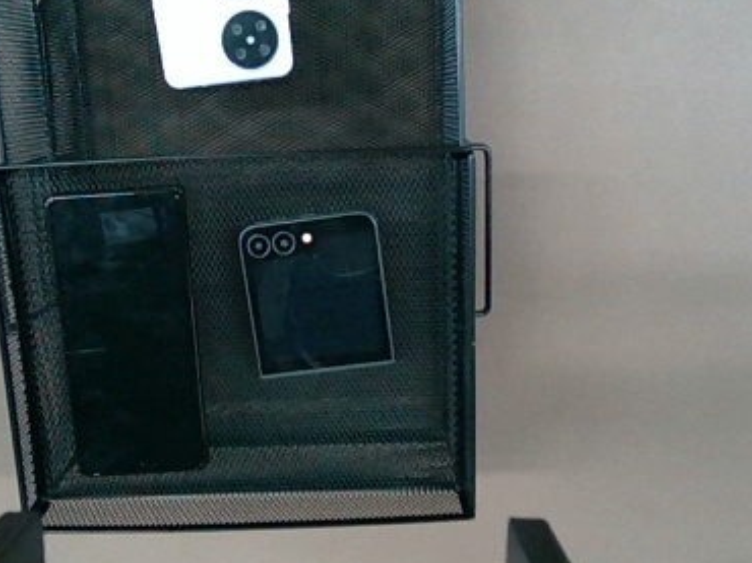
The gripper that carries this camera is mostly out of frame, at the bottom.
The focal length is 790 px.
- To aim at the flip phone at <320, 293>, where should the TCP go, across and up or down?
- Right: 0.6 centimeters, then up: 1.0 centimeters.
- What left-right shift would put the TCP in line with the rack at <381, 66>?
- Right: 4.5 centimeters.
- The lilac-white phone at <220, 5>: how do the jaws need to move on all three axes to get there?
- Left: 5.0 centimeters, then up: 16.3 centimeters, then forward: 29.2 centimeters.
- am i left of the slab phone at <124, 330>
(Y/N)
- N.
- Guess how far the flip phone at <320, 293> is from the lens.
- 40.6 centimeters.
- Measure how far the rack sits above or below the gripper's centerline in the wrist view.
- Up: 14.0 centimeters.
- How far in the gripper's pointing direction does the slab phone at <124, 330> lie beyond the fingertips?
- 25.8 centimeters.
